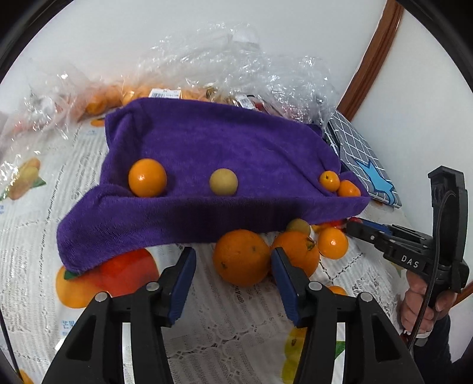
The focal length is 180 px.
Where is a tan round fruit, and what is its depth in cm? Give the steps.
Pixel: (224, 182)
Endpoints: (209, 182), (237, 182)
Apparent size = 237 − 209 = 28 px
Physical size ≈ 2.6 cm
Distance = focal length × physical size / apparent size = 180 × 2.6 / 28 = 16.7 cm
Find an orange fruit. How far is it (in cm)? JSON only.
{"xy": [242, 260], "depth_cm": 11.0}
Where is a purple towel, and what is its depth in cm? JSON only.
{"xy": [278, 159], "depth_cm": 25.8}
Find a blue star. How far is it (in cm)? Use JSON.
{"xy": [381, 185], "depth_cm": 32.9}
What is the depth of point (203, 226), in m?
0.13
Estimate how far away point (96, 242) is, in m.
0.09
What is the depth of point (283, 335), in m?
0.11
